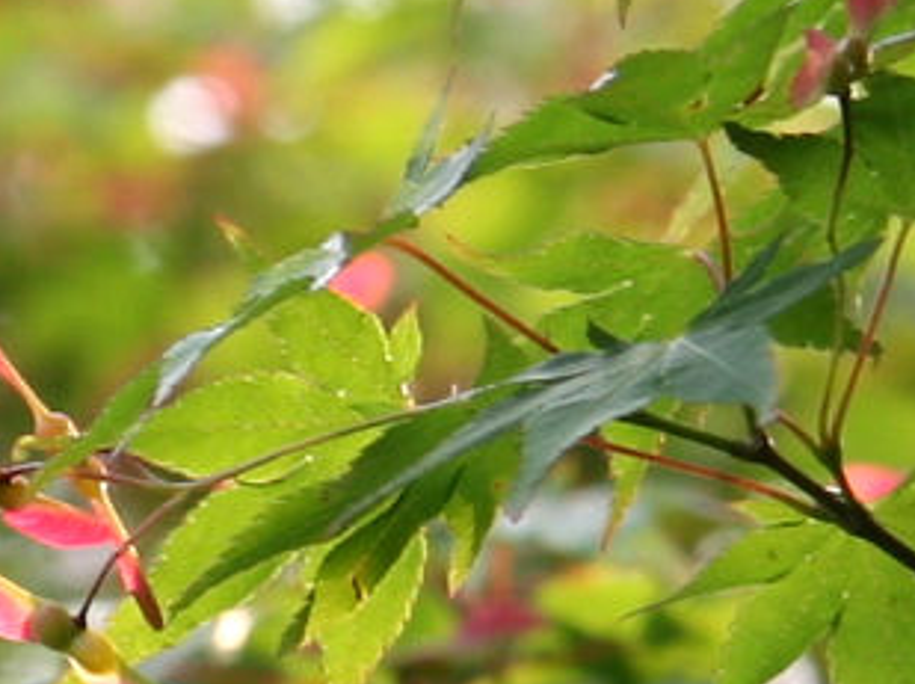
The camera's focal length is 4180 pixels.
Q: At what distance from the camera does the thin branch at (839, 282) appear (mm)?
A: 383 mm.
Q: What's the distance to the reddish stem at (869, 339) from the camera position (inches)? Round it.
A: 15 in.
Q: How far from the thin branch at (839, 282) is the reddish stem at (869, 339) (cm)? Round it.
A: 1 cm.
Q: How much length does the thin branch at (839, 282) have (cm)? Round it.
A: 3 cm.
